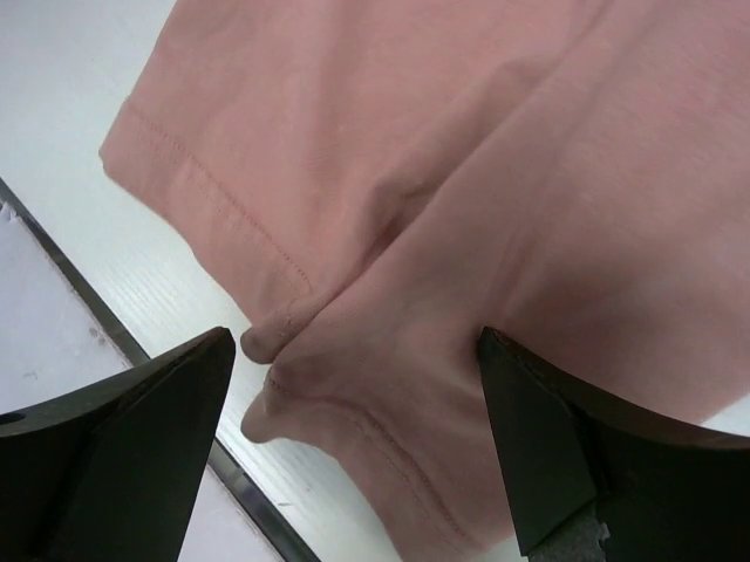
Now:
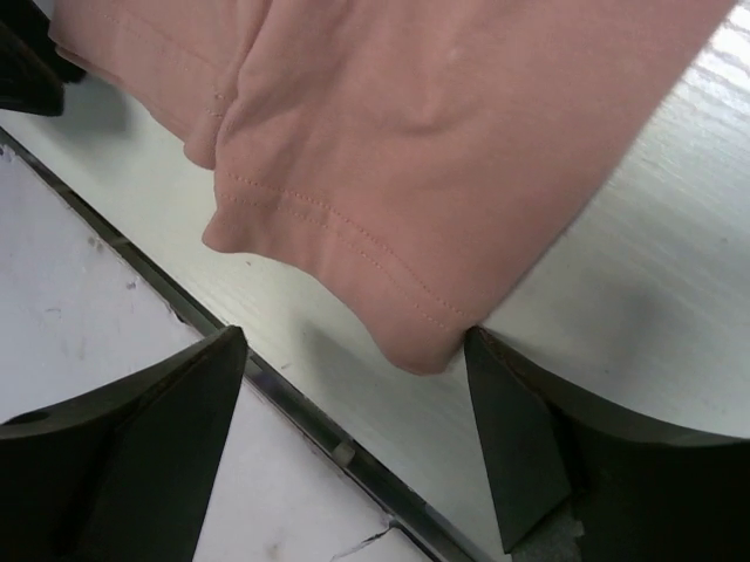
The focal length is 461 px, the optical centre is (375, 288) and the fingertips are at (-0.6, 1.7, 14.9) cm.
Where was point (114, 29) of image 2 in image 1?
[174, 171]
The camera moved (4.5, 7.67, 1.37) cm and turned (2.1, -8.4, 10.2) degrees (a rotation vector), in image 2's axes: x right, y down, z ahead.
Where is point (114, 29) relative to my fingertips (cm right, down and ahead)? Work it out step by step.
Match in image 1: (174, 171)
Lens distortion: small
Corrected for the turn = (174, 171) rotated by (-2.1, 8.4, -10.2) degrees = (236, 224)
Shift in y = 224 − 29 = 195 px
Pixels from centre = 224 − 288 = -64 px
Depth = (focal length × move down − pixels from centre × move ahead) ÷ shift = (461 × 7.67 − (-64) × 1.37) ÷ 195 = (3535.87 − (-87.68)) ÷ 195 = 3623.55 ÷ 195 = 18.6 cm
Right of the camera ≈ -10.7 cm
Down from the camera ≈ -10.6 cm
From the fingertips = (right, down, depth) − fingertips = (-10.7, -10.6, 18.6) − (-0.6, 1.7, 14.9) = (-10.1, -12.3, 3.7) cm
Is that point where the fingertips would close? no
